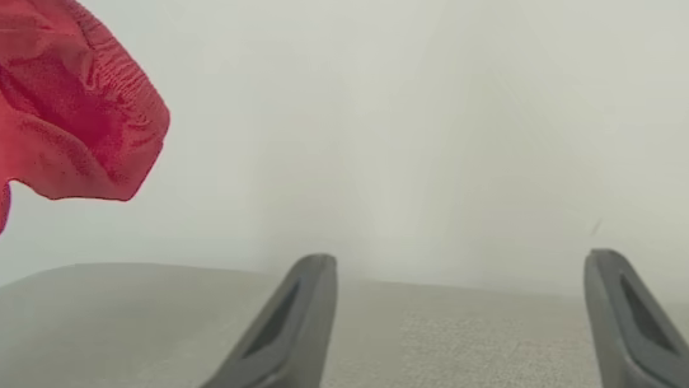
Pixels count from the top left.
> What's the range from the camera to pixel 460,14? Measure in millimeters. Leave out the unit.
595
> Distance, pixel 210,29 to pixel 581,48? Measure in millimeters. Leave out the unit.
406
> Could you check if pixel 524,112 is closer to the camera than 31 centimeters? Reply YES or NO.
NO.
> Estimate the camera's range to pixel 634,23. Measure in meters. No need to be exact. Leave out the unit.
0.52
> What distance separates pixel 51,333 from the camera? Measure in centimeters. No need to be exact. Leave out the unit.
55
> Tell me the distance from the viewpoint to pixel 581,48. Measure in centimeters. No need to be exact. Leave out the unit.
55
